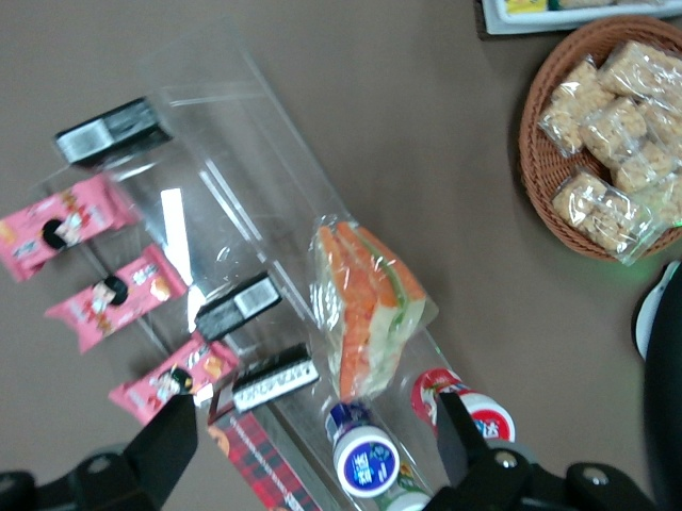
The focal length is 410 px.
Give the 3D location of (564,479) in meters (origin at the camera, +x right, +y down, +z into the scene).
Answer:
(0.051, 0.052, 0.095)

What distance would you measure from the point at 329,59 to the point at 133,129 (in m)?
0.252

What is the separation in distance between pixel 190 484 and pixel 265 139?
418 millimetres

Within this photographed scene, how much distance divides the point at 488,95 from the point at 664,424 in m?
0.539

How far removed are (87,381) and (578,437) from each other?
646 millimetres

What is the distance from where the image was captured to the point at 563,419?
1.890 ft

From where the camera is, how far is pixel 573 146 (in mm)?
500

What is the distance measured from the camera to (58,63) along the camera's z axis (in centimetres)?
42.1

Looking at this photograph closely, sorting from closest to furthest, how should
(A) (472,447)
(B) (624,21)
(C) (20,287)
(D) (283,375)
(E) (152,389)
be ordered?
(A) (472,447) < (D) (283,375) < (E) (152,389) < (C) (20,287) < (B) (624,21)

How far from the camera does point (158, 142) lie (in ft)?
1.149

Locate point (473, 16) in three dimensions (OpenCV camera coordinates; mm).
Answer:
(157, -295, 500)

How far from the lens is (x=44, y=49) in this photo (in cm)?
41.8

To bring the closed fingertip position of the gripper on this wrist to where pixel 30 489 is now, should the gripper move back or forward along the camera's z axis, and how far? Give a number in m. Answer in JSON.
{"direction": "back", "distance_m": 0.057}

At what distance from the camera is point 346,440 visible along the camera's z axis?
35.0cm

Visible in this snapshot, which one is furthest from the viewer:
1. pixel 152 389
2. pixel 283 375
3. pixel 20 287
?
pixel 20 287

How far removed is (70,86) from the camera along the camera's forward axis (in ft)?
1.395

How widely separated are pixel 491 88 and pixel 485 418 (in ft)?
1.320

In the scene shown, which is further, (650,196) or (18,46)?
(650,196)

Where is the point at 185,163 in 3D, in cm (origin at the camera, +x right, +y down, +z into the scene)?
(-17.7, -10.3, 45.3)

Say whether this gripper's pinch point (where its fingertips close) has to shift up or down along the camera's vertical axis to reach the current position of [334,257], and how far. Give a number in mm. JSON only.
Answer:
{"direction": "up", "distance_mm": 53}

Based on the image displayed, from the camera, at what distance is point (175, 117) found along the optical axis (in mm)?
447

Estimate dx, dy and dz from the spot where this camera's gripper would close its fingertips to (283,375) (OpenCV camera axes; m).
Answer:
(-0.044, 0.050, 0.199)

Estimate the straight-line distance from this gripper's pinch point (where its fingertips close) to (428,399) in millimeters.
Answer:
212

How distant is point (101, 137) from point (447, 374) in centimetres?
34.0

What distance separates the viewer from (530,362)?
1.830 feet

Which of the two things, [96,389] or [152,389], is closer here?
[152,389]
